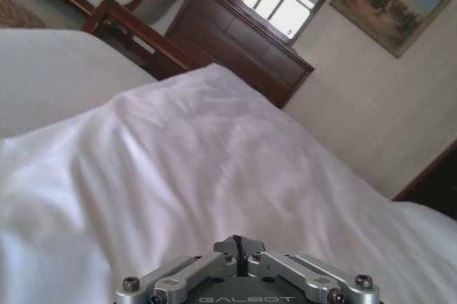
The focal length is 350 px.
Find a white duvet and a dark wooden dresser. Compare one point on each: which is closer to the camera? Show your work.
White duvet: at (189, 162), depth: about 47.9 cm
Dark wooden dresser: at (210, 29), depth: about 278.4 cm
Compare the depths: 47.9 < 278.4
Closer to the camera: white duvet
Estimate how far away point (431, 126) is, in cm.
329.4
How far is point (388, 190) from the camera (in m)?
3.548
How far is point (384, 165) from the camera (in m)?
3.471
